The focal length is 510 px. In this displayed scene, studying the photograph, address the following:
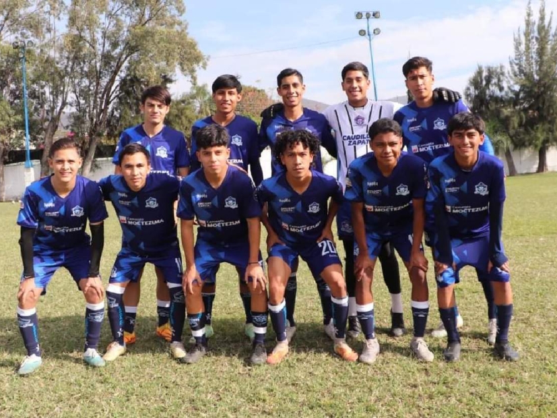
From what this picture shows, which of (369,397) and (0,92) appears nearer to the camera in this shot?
(369,397)

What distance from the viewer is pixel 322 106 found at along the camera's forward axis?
5514cm

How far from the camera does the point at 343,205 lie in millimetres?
4400

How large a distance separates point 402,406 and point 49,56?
3381cm

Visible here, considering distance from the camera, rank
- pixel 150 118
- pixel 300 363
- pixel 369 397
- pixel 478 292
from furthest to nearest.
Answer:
pixel 478 292 → pixel 150 118 → pixel 300 363 → pixel 369 397

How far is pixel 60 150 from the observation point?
393cm

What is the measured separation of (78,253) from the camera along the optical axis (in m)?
4.17

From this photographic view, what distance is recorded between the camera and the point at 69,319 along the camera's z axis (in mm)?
5157

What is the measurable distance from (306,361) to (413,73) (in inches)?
96.9

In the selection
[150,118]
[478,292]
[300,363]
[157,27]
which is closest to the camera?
[300,363]

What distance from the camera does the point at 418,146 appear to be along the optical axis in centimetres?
437

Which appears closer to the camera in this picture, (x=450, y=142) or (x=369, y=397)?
(x=369, y=397)

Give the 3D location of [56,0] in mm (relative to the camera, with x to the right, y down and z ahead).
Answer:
(-13350, -12521, 30768)

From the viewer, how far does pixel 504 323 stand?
12.4ft

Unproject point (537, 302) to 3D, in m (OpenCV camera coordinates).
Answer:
(2.50, 0.90, 4.96)

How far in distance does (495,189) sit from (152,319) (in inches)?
134

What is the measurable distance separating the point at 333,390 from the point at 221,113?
2.55 m

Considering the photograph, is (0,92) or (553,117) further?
(553,117)

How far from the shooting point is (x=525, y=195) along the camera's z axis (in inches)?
724

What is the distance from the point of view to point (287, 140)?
3922 millimetres

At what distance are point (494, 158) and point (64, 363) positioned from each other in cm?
361

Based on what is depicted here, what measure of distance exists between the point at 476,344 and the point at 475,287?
186 centimetres

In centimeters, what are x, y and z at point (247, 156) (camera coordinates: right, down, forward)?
(-28, -48, 467)
